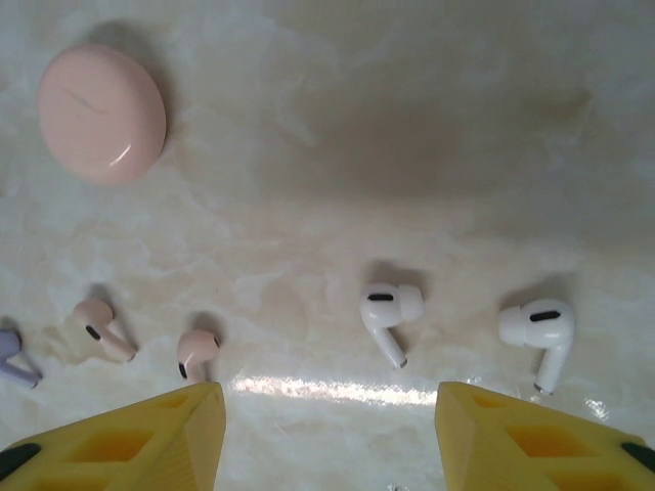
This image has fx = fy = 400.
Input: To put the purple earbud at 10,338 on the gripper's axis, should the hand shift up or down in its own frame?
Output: It's down in the gripper's frame.
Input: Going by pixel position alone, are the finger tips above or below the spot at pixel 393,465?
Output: In the photo, the finger tips are above the spot at pixel 393,465.
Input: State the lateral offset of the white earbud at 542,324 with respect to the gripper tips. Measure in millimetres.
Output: Something like 65 mm to the right.
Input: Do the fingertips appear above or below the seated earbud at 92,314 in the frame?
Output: In the frame, the fingertips are below the seated earbud at 92,314.
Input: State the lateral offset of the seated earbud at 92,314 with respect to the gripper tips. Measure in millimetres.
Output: Something like 101 mm to the left.
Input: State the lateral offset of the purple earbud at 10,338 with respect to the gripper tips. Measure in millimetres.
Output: Something like 155 mm to the left.
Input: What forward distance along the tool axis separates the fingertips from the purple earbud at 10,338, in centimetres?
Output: Approximately 8.9 cm.
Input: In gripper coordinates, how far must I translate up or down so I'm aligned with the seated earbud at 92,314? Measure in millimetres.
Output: It's 27 mm down in the gripper's frame.
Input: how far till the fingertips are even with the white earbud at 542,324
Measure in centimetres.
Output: 3.1 cm forward.
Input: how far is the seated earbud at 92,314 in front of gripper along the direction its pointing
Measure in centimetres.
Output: 7.4 cm.
